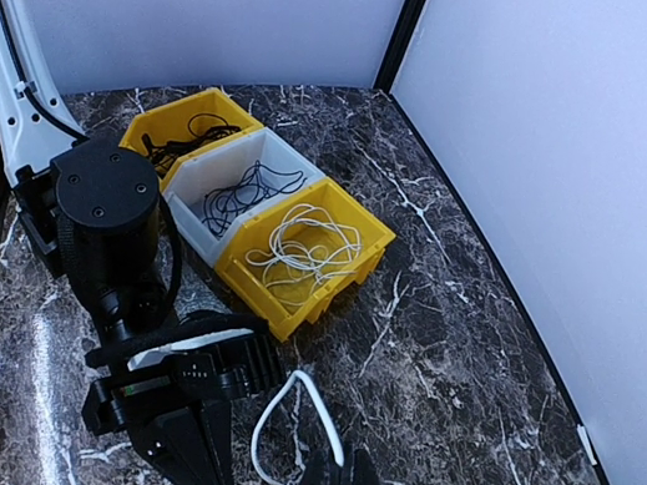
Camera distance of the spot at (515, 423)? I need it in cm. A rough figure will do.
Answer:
47 cm
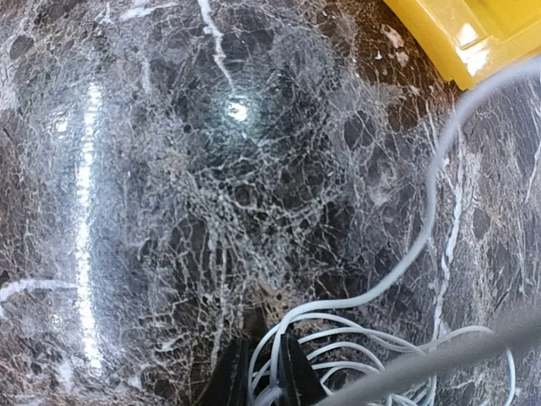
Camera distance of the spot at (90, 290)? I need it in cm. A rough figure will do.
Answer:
9 cm
